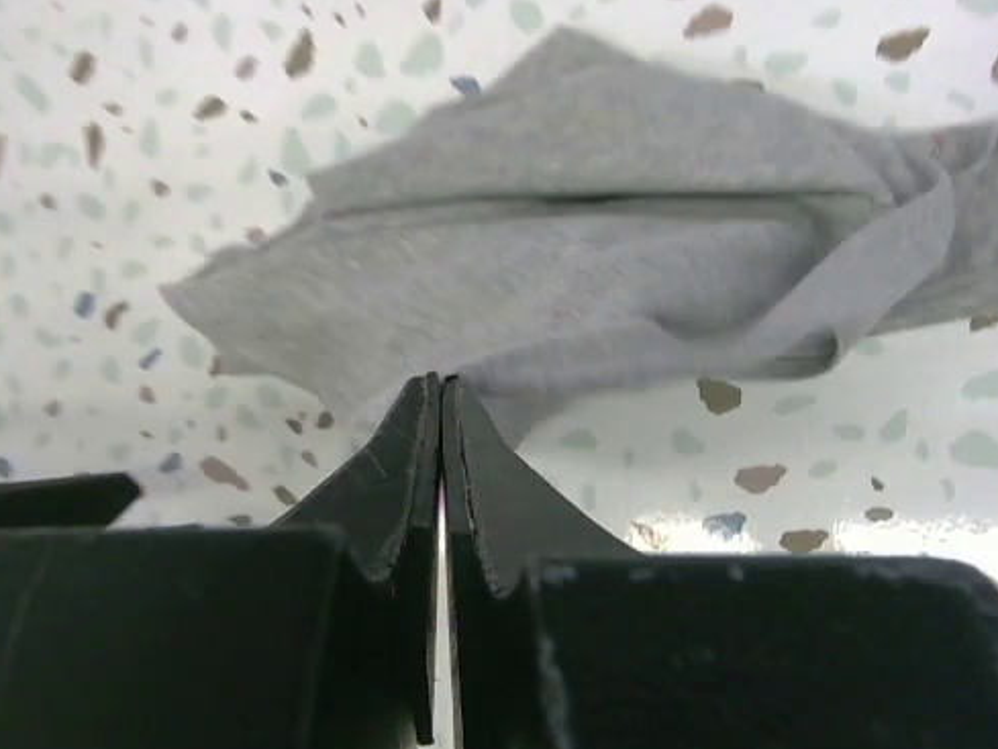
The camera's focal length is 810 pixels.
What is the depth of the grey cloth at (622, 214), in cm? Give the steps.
Physical size: about 15.6 cm
Endpoints: (584, 36), (658, 379)
Apparent size = sqrt((658 - 584)^2 + (379 - 36)^2) = 351 px
Depth = focal length * physical size / apparent size = 810 * 15.6 / 351 = 36.0 cm
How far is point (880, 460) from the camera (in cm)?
32.5
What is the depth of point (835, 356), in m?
0.311
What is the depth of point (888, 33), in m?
0.325
